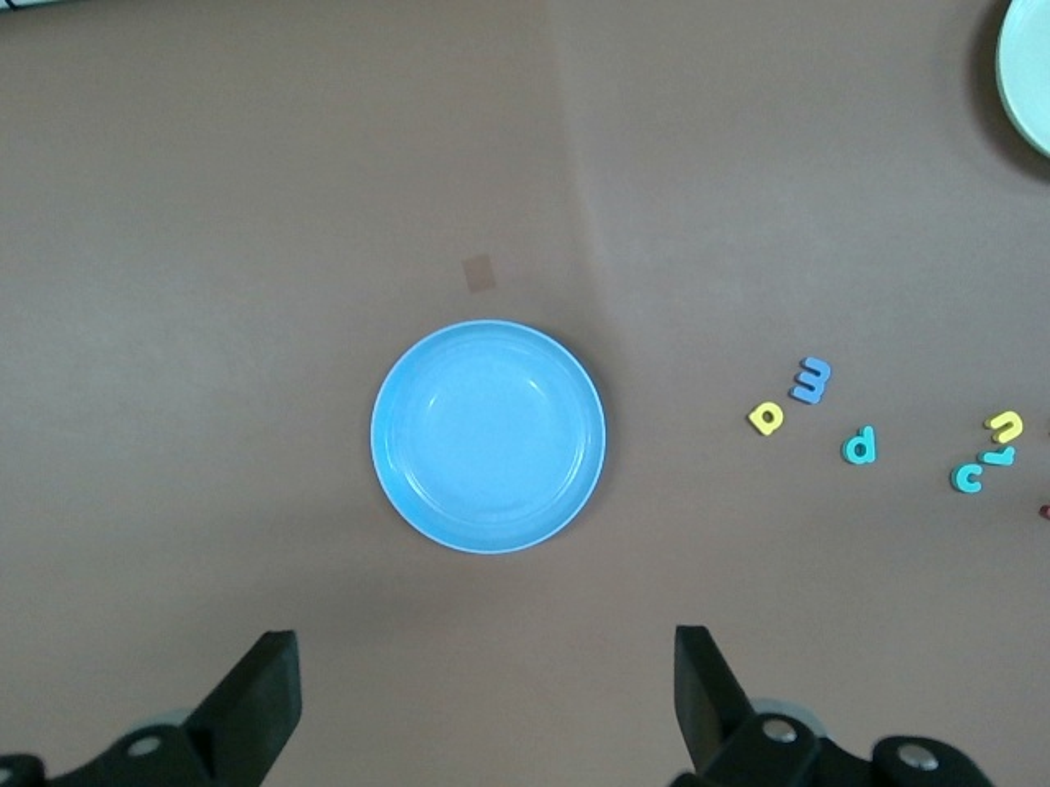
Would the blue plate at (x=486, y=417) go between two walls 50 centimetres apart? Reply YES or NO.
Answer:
YES.
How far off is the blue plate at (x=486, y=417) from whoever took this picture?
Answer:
~21.8 inches.
